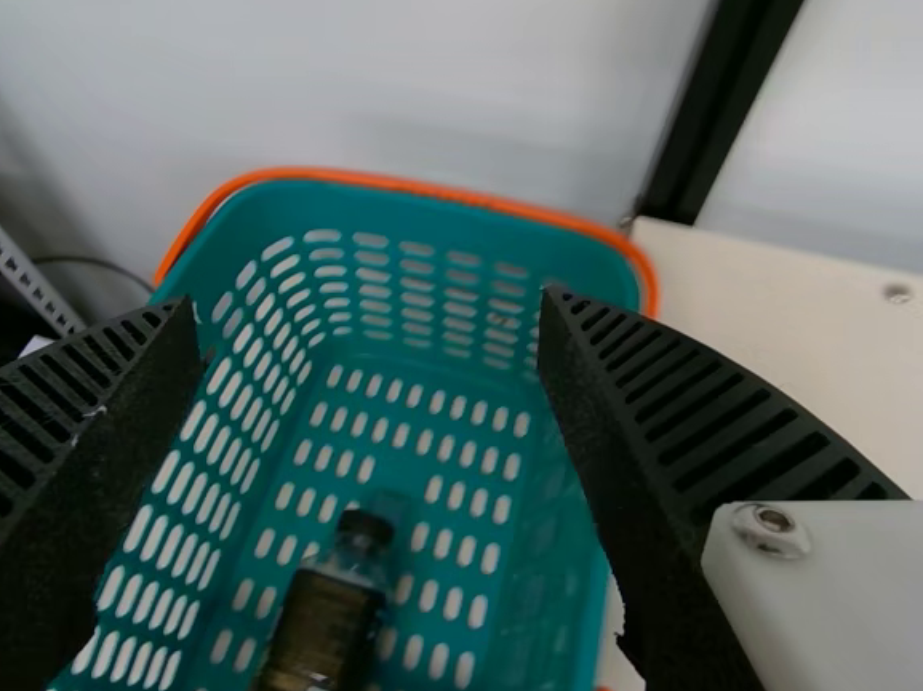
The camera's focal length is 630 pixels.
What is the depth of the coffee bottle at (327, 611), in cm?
38.3
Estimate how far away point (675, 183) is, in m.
0.428
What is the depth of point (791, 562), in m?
0.065
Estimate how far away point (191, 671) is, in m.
0.423
